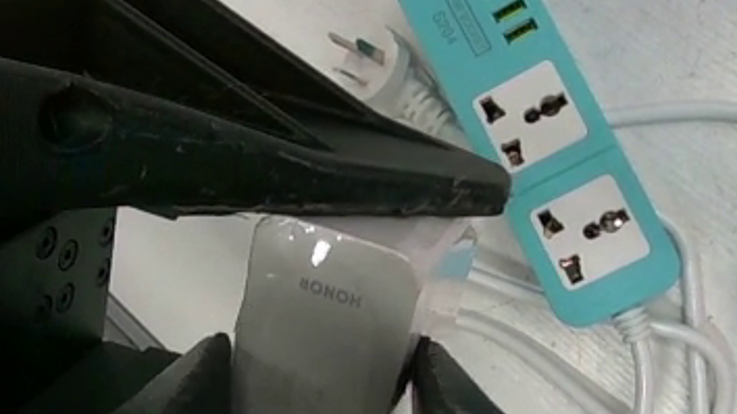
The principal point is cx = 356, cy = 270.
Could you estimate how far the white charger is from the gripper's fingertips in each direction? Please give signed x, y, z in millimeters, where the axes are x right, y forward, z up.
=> [4, -20, 13]
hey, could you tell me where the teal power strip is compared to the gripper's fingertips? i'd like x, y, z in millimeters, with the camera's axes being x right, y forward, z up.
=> [93, 153, 31]
